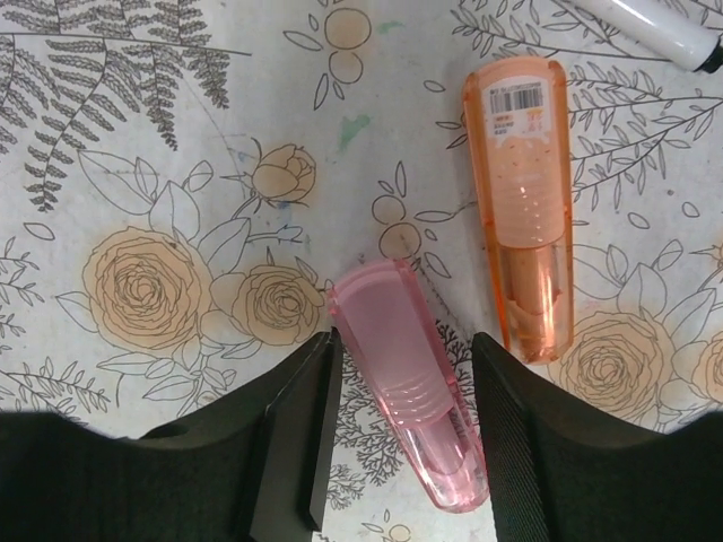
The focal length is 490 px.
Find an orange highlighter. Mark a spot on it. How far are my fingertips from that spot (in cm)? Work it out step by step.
Where the fingertips would meet: at (404, 337), depth ≈ 14.9 cm
Orange highlighter: at (513, 93), depth ≈ 12.3 cm
Ahead = object depth − fingertip depth = 12.3 − 14.9 = -2.6 cm
Right of the fingertips ≈ 2.8 cm
Down from the fingertips ≈ -6.5 cm
Distance = √(ahead² + right² + down²) = √((-2.6)² + 2.8² + (-6.5)²) = 7.5 cm
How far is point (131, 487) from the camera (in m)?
0.044
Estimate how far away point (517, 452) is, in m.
0.082
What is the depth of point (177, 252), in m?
0.147
